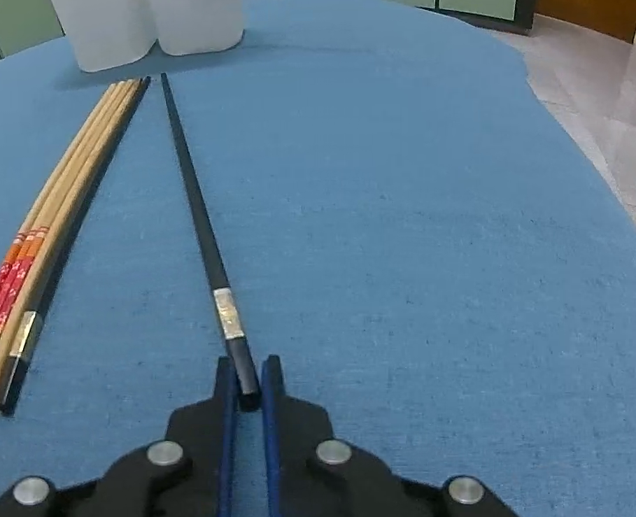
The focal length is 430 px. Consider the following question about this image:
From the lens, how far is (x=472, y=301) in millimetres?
149

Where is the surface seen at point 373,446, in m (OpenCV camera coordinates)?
(0.018, 0.054, 0.116)

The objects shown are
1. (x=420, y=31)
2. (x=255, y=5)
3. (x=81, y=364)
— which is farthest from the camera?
(x=255, y=5)

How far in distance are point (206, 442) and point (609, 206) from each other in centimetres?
21.3

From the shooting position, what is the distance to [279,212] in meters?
0.178

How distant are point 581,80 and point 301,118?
1730 mm

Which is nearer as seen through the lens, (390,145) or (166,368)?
(166,368)

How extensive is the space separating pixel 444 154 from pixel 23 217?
0.218 m

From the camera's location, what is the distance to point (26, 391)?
0.123 m

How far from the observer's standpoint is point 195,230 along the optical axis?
166 mm

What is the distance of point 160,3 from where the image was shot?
10.21 inches

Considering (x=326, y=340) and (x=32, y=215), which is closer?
(x=326, y=340)

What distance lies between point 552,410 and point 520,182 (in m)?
0.113

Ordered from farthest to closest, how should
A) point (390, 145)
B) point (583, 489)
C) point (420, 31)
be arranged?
point (420, 31)
point (390, 145)
point (583, 489)

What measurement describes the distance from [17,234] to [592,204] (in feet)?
0.935

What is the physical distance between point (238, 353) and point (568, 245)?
0.145 metres

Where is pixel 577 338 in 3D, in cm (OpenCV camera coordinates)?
(9.8, 2.9, 13.7)

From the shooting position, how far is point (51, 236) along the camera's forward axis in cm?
16.6

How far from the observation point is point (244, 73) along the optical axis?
0.266 m

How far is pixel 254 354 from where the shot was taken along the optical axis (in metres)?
0.136

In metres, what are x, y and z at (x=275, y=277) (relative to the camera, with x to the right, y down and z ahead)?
(-0.016, 0.007, 0.157)

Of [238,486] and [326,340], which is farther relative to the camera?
[326,340]

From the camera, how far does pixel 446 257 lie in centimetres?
16.2
